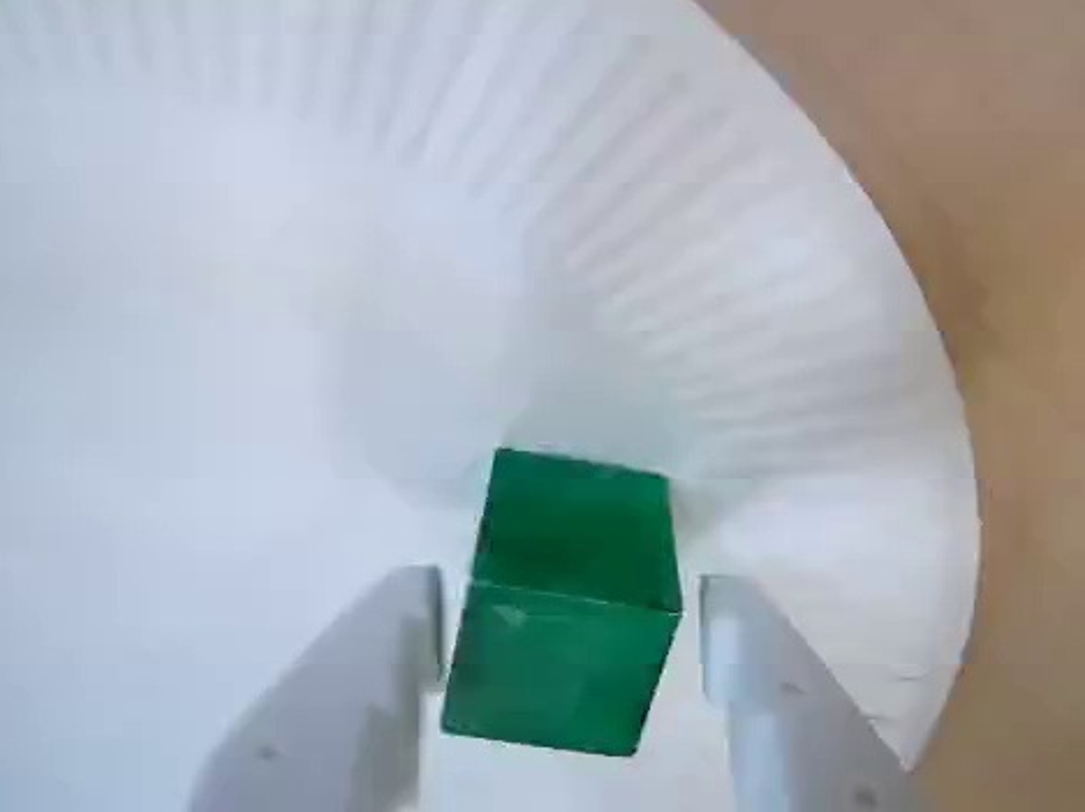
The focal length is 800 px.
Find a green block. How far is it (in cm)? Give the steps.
Pixel: (567, 595)
Endpoints: (544, 746), (602, 463)
Size in the image = √((602 - 544)² + (746 - 463)²) = 289 px
Physical size ≈ 3.7 cm
Distance from the camera = focal length × physical size / size in the image = 800 × 3.7 / 289 = 10.2 cm
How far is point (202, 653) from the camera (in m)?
0.128
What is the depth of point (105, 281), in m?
0.101
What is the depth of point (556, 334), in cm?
10.5
